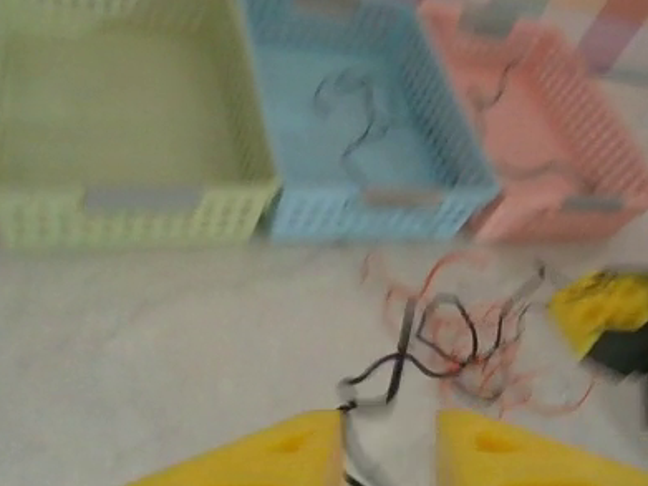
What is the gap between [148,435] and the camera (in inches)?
18.13

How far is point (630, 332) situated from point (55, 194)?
0.380 m

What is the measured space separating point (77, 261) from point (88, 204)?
0.078 m

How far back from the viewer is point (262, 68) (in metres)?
0.705

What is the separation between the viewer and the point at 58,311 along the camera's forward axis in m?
0.494

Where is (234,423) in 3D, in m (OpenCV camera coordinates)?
(-0.063, 0.128, 0.480)

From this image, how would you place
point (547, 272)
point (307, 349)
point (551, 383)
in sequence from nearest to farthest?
point (307, 349) < point (551, 383) < point (547, 272)

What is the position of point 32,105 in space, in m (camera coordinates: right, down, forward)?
(-0.256, -0.122, 0.590)

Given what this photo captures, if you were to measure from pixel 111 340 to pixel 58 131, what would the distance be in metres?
0.206

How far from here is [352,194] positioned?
1.726 feet

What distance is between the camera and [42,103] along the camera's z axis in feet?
1.949

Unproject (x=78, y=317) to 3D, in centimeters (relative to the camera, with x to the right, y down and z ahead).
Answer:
(-17.7, 5.3, 49.5)

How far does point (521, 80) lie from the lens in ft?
2.738

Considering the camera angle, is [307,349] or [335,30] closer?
[307,349]

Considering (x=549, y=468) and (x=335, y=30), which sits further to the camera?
(x=335, y=30)

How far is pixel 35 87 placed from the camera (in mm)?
604

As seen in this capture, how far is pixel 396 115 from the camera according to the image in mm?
722

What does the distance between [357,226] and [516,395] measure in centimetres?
20.1

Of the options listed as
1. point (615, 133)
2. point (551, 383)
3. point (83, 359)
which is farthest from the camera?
point (615, 133)

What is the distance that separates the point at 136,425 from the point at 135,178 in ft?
0.708

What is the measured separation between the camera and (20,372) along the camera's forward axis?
46.2 cm

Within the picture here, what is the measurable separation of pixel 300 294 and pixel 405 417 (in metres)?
0.131

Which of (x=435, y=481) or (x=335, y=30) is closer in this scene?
(x=435, y=481)
